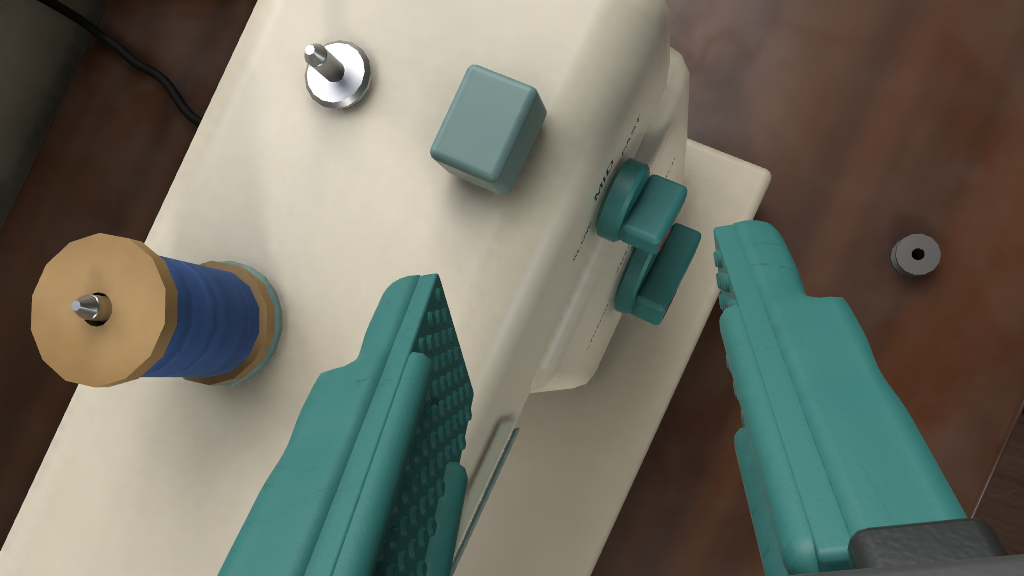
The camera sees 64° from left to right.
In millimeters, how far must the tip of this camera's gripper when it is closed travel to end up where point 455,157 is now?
55

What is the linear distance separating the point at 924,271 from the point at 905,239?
0.018m

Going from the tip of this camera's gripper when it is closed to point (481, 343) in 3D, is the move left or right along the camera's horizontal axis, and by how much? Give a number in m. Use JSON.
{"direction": "left", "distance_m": 0.021}

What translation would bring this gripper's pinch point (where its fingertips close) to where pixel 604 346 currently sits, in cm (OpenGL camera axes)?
(2.7, -2.0, -20.6)

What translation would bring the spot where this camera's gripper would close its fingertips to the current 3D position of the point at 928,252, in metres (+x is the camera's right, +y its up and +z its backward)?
(0.191, 0.023, -0.251)

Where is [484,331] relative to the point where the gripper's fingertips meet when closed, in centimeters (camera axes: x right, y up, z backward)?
(-2.0, -0.6, -4.9)

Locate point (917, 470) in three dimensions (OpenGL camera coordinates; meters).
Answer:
(0.040, -0.018, -0.082)

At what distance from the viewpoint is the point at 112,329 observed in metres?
0.164

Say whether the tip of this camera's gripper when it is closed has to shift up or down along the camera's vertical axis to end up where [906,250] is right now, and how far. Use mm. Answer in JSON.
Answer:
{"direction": "up", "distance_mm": 24}

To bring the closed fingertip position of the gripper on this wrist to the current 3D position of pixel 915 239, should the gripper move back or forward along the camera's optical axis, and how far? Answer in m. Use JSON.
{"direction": "forward", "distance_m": 0.253}

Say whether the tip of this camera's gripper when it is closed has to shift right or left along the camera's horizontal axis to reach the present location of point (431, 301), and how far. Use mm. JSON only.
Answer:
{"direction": "left", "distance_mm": 28}

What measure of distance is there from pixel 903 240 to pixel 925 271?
18 millimetres

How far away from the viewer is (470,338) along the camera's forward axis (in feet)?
0.661

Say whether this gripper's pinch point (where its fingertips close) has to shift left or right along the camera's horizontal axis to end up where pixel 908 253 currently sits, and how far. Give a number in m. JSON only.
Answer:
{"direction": "right", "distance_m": 0.182}

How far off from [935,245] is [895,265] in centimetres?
2.1

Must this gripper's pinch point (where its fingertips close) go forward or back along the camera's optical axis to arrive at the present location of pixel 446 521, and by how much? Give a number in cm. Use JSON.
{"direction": "back", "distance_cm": 2.7}

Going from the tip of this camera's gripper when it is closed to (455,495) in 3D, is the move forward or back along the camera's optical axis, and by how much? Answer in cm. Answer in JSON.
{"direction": "back", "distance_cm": 2.2}

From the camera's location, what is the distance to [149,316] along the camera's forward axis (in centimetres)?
16.3

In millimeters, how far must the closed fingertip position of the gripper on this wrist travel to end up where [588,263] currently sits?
98

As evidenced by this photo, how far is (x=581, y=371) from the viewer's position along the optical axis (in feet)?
1.039
